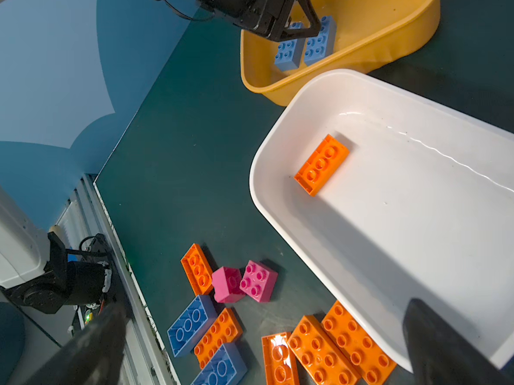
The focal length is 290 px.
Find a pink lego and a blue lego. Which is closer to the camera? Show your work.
Pink lego: pixel (257, 284), depth: about 32.6 cm
Blue lego: pixel (196, 318), depth: about 35.9 cm
Comparison: 32.6 < 35.9
Answer: pink lego
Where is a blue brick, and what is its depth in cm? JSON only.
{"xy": [225, 369], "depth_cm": 31.6}
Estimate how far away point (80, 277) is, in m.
0.46
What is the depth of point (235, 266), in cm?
37.5
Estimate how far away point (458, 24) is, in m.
0.31
